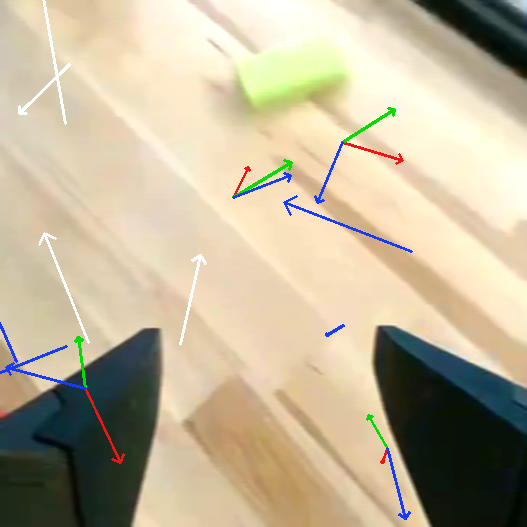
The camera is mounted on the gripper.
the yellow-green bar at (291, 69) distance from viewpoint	27.3 cm
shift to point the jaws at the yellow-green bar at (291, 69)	right by 2.6 cm, up by 6.6 cm
